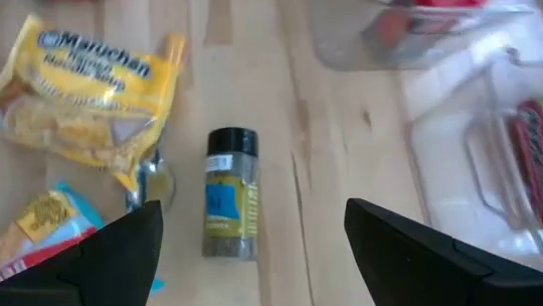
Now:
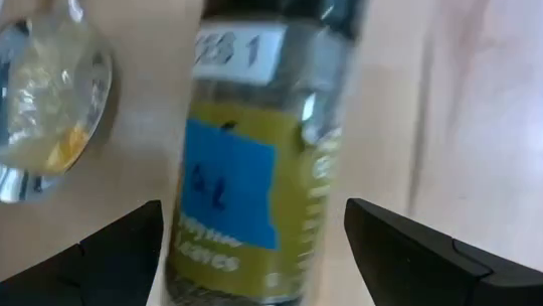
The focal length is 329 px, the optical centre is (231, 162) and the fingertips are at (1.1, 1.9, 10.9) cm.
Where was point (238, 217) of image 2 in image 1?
[226, 210]
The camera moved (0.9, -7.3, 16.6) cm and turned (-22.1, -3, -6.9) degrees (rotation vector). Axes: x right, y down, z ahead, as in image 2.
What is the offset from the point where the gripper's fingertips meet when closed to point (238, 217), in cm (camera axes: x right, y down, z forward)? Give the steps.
In image 1: (226, 210)
Lens distortion: small
Corrected for the turn = (226, 210) rotated by (22.1, 3, 6.9) degrees = (245, 82)
Disparity in y = 82 - 217 = -135 px
Pixels from centre = 82 - 162 = -80 px
Depth = (focal length * move down - pixels from centre * move ahead) / disparity = (329 * (-7.3) - (-80) * 16.6) / (-135) = (-2401.7 - (-1328)) / (-135) = -1073.7 / (-135) = 8.0 cm
Right of the camera = (x - centre x) * depth / focal length = (238 - 231) * 8.0 / 329 = 0.2 cm
Down from the camera = (y - centre y) * depth / focal length = (217 - 162) * 8.0 / 329 = 1.3 cm
From the fingertips = (right, down, depth) - fingertips = (0.2, 1.3, 8.0) - (1.1, 1.9, 10.9) = (-0.9, -0.6, -2.9) cm
Would closing now pinch that exact spot? maybe
